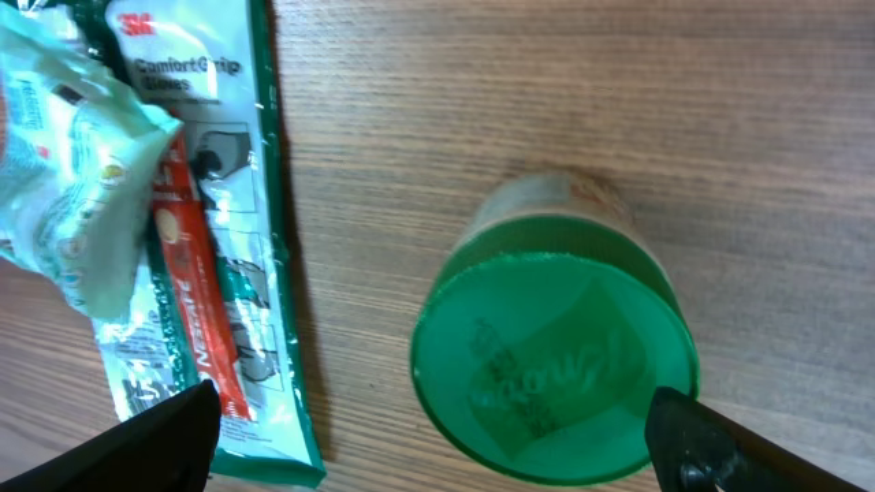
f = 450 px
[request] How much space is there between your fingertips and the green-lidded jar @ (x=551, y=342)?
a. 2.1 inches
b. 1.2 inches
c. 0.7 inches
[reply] b.
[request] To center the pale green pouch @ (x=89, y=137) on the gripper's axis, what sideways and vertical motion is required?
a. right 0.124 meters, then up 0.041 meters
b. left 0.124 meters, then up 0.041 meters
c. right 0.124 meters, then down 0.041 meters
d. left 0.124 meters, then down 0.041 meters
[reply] b.
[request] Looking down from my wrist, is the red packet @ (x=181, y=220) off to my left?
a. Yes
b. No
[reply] a.
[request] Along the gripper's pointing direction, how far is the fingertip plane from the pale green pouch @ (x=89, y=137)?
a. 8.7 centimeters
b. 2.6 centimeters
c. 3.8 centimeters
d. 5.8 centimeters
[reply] a.
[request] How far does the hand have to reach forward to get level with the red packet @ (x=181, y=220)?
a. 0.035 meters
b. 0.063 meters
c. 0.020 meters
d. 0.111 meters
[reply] d.
